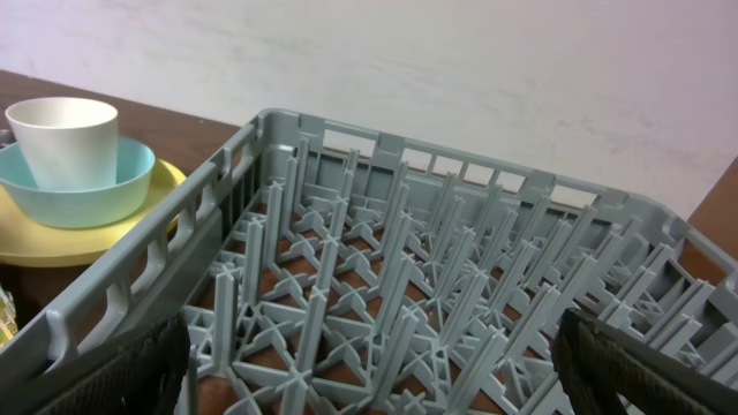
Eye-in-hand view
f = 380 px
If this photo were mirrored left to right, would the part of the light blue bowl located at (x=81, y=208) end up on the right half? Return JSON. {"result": "yes"}
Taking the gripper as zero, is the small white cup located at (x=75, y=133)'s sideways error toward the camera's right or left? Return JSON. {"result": "left"}
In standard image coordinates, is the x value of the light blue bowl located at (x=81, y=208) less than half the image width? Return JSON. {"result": "yes"}
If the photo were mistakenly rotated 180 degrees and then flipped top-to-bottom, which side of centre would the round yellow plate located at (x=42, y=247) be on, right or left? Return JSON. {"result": "right"}
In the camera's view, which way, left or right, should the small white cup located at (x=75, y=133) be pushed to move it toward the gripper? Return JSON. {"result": "right"}
